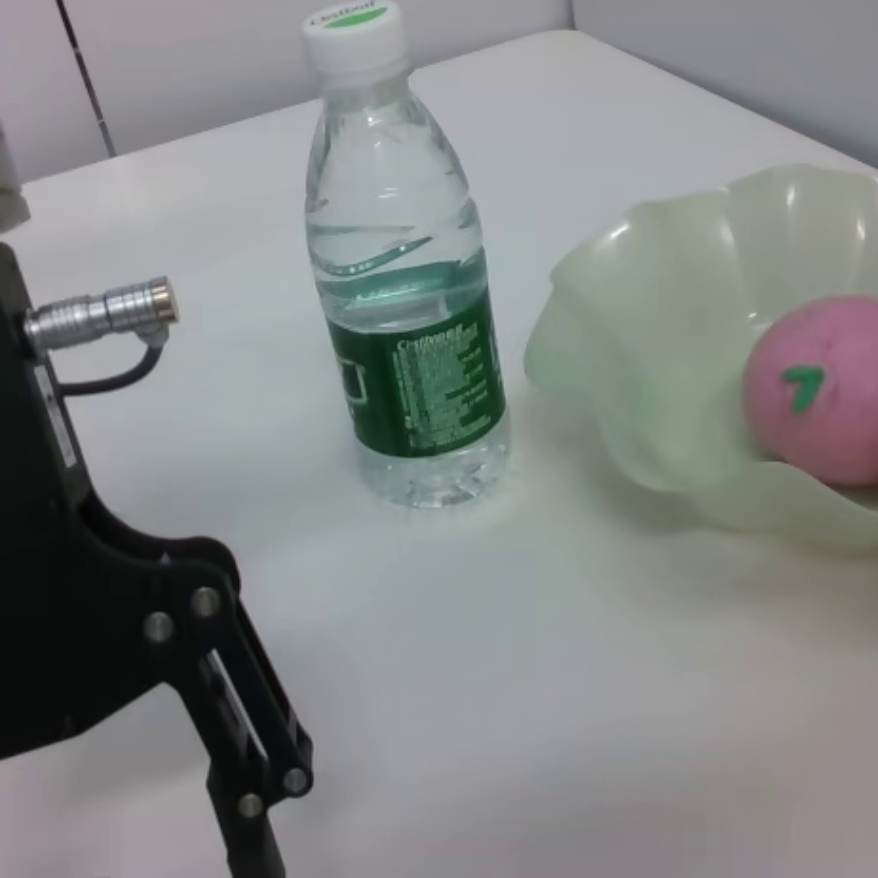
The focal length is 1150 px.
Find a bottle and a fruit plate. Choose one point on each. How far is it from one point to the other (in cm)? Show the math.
Bottle: at (390, 213), depth ≈ 36.9 cm
Fruit plate: at (656, 312), depth ≈ 47.0 cm
Difference in the image plane ≈ 10.8 cm
Depth difference = 47.0 − 36.9 = 10.1 cm
Straight-line distance = √(difference in the image plane² + depth difference²) = √(10.8² + 10.1²) = 14.8 cm
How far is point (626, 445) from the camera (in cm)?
37.8
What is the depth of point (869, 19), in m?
0.581
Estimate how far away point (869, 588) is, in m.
0.368
